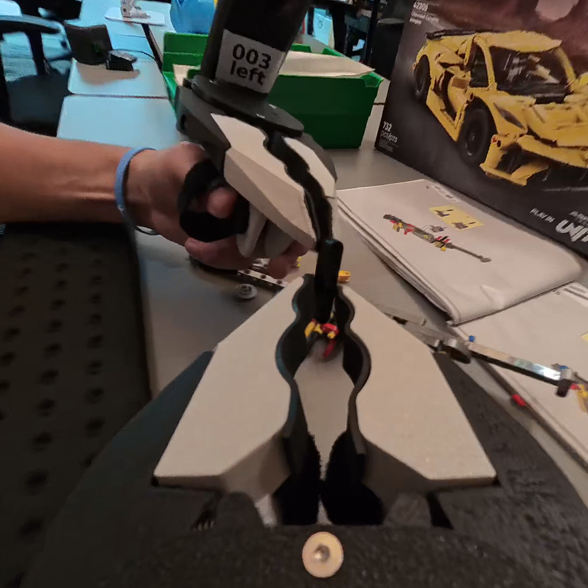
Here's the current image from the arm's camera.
Q1. Less than 100 cm from the camera: is that where the surface at 186,50 is? Yes or no?
A1. Yes

Q2. Depth reading at the surface at 17,150?
A2. 30.4 cm

Q3. Quick one: the surface at 500,175 nearer the lens than the surface at 243,376? Yes or no?
A3. No

Q4. How far away from the viewer does the surface at 119,2 sit?
A4. 141.2 cm

